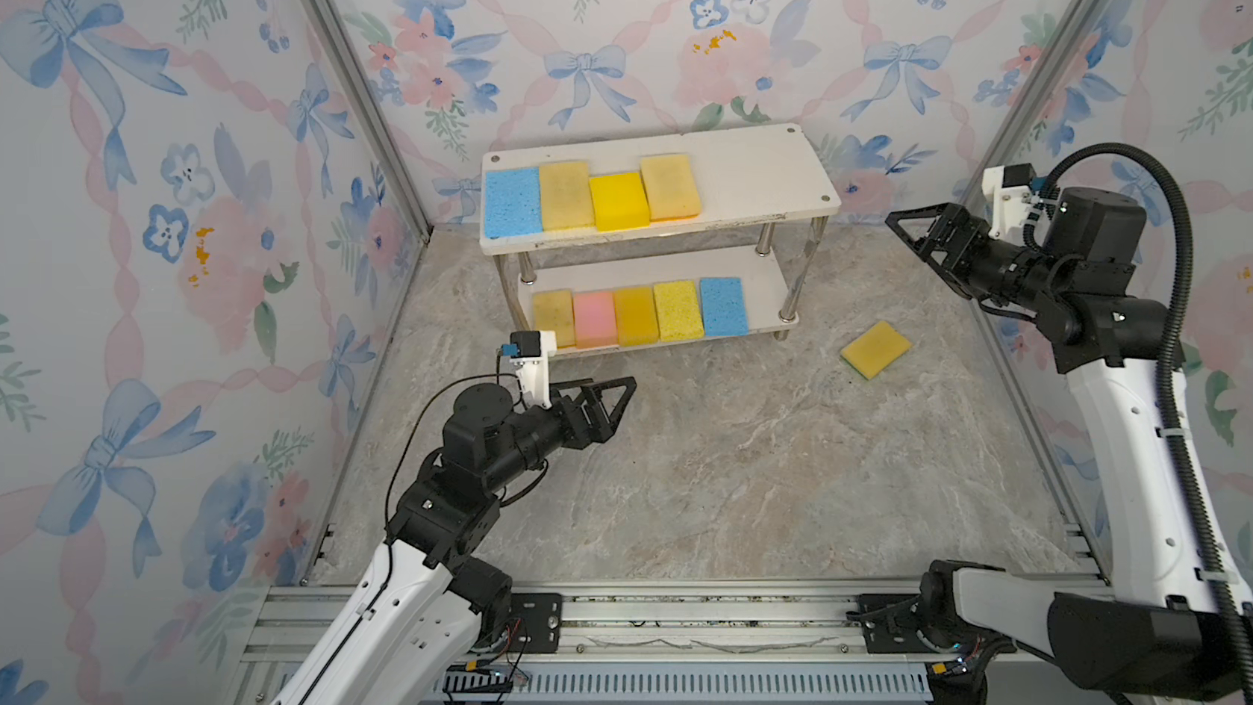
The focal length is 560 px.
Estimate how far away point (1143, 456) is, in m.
0.417
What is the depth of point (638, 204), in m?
0.747
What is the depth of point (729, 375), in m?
1.003
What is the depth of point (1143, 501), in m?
0.408
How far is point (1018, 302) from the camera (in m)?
0.569
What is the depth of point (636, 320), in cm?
97.5
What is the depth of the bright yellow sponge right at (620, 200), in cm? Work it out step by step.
Physical size ≈ 7.4 cm
Edge pixels: (593, 204), (648, 197)
Size in pixels = √((648 - 593)² + (204 - 197)²) = 55 px
Distance from the camera = focal length × physical size / size in pixels = 560 × 7.4 / 55 = 75.3 cm
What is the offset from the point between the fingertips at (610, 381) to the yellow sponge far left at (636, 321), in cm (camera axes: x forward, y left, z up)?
24.9, -2.4, 6.2
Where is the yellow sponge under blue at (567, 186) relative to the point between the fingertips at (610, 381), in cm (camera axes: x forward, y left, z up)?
5.0, 6.4, 26.2
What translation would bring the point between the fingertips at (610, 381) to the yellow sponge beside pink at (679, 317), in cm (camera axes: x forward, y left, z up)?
26.5, -9.9, 6.8
